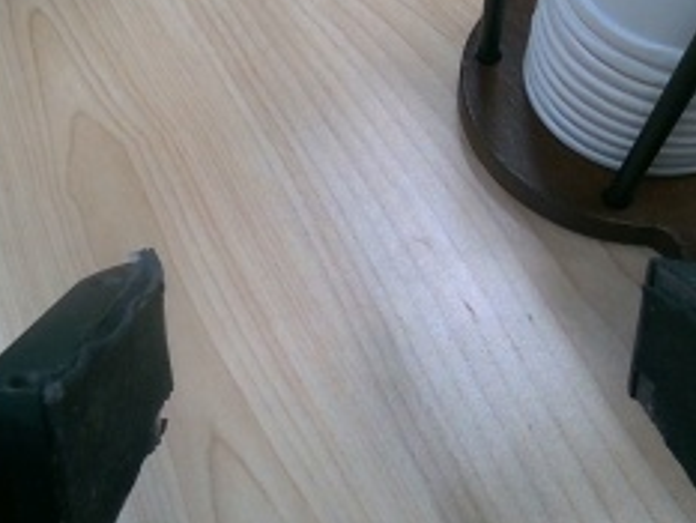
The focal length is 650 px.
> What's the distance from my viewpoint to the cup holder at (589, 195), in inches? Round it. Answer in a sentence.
From the lens, the cup holder at (589, 195) is about 7 inches away.
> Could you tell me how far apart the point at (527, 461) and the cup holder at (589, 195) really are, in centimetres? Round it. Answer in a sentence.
distance from the point at (527, 461) to the cup holder at (589, 195) is roughly 8 centimetres
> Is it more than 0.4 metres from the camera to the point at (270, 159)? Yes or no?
No.
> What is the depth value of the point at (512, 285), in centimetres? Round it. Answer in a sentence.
The z-distance from the camera to the point at (512, 285) is 19 centimetres.
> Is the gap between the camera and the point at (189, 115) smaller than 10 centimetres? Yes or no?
No.
